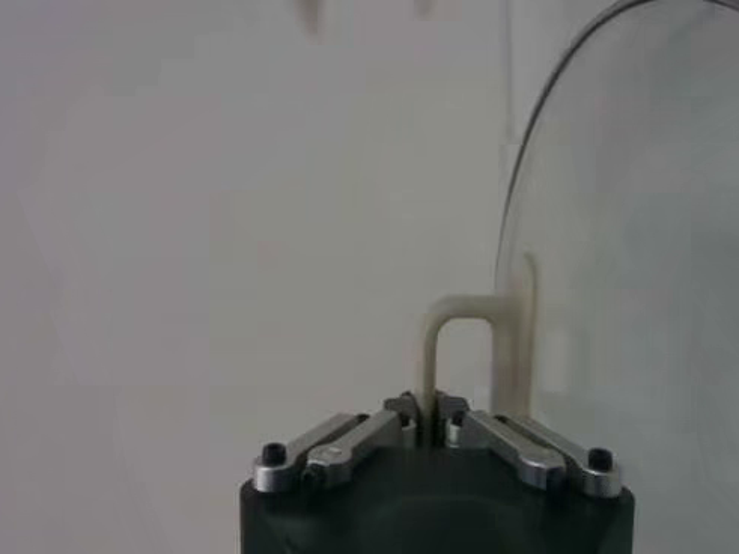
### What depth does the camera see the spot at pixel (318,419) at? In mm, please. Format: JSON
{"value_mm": 603}

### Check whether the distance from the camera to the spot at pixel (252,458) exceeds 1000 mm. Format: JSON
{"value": false}

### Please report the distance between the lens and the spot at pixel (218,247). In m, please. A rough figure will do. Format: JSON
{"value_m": 0.58}

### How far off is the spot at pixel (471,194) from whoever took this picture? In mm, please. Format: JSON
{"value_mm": 555}

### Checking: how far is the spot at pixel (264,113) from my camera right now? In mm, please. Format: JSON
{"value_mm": 557}

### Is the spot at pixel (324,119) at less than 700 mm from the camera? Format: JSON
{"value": true}

